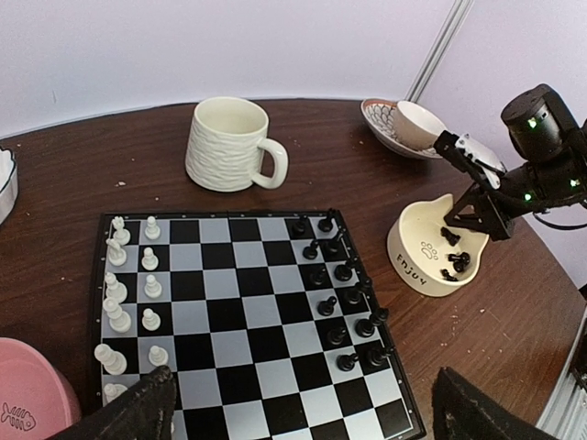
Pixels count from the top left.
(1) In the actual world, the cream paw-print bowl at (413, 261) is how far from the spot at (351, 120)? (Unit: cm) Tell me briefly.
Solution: Roughly 37.2 cm.
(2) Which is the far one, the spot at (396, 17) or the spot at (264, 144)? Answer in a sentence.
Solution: That would be the spot at (396, 17).
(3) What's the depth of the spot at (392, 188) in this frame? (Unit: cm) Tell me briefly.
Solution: About 48.7 cm.
